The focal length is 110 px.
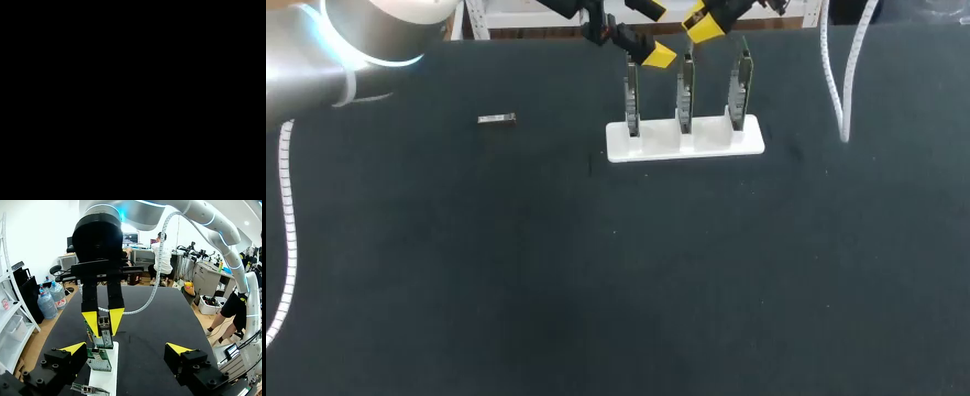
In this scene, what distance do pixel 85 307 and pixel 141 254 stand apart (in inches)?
106.06

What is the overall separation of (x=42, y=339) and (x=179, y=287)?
2392 mm

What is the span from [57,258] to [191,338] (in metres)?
2.840

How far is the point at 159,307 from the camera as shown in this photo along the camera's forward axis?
52.8 centimetres

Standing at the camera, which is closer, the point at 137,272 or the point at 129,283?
the point at 137,272

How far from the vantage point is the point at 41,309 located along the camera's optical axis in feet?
4.040

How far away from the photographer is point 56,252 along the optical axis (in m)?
1.954

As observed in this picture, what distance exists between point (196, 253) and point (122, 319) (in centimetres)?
203.0

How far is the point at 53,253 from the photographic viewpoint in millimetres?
1824

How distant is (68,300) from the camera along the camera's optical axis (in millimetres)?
1799

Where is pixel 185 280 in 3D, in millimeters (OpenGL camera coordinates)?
(1230, 408, -2168)

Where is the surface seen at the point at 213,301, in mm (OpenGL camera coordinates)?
(1499, -41, -1544)

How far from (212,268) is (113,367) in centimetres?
227.0

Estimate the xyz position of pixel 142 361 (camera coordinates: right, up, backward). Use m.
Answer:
(0.041, -0.199, -0.298)

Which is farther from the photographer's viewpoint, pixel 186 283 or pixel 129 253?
pixel 129 253

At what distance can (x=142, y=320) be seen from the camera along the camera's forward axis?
17.74 inches

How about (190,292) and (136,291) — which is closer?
(136,291)

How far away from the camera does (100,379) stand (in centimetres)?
23.3

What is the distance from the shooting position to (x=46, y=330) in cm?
116.0

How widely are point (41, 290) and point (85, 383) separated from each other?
1710 millimetres

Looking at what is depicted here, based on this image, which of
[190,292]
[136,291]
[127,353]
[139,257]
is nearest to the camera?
[127,353]

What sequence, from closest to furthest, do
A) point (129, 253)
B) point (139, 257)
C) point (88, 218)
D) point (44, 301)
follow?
point (88, 218) → point (44, 301) → point (129, 253) → point (139, 257)

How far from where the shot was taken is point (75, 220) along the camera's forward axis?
2116mm
